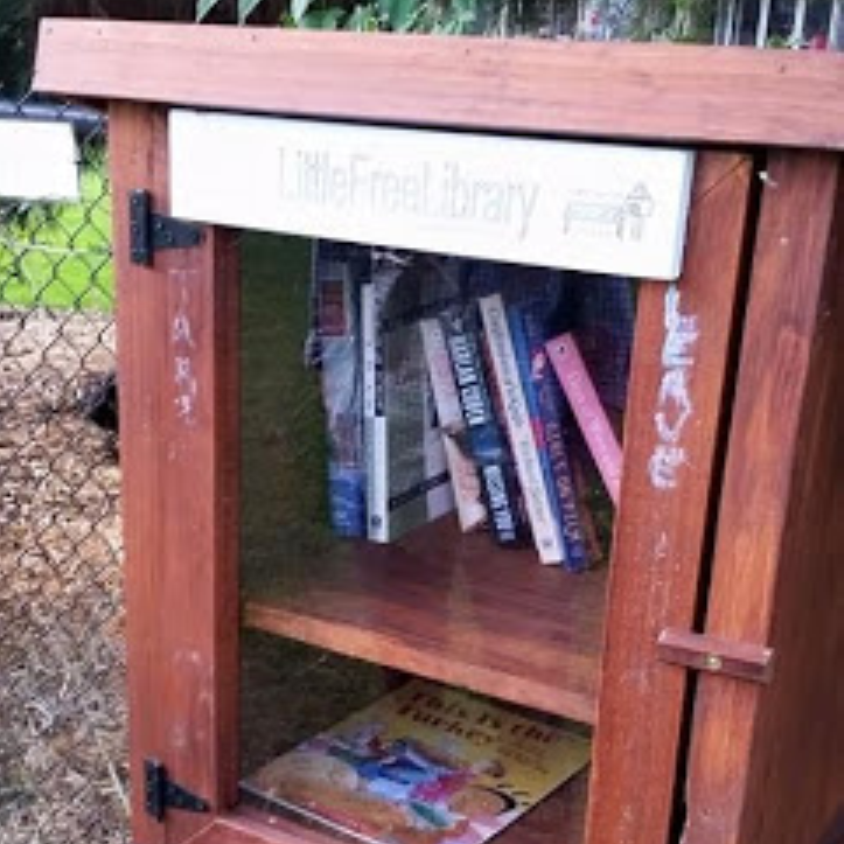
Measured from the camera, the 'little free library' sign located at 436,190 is 1446 millimeters away.
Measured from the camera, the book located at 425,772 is 1752 millimeters away.
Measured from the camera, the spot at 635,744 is 1478 millimeters away.
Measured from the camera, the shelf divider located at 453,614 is 1651 millimeters away.
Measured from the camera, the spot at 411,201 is 1459 millimeters away.
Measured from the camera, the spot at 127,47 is 1553 millimeters away.
